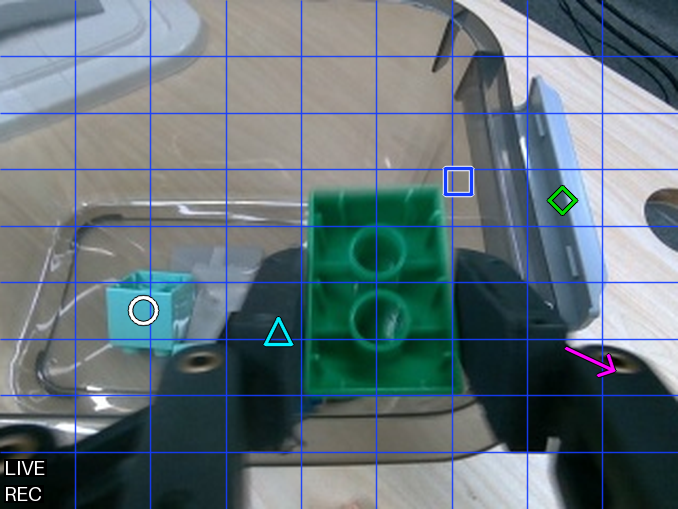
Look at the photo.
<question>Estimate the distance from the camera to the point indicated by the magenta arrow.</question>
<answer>2.5 inches</answer>
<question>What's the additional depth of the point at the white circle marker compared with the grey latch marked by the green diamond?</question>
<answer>2.9 inches</answer>
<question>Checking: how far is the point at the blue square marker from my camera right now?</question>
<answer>6.8 inches</answer>
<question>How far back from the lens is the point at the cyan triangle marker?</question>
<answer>2.8 inches</answer>
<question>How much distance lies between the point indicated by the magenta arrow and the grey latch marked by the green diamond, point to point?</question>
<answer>3.6 inches</answer>
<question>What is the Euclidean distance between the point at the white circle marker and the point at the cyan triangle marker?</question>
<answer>6.6 inches</answer>
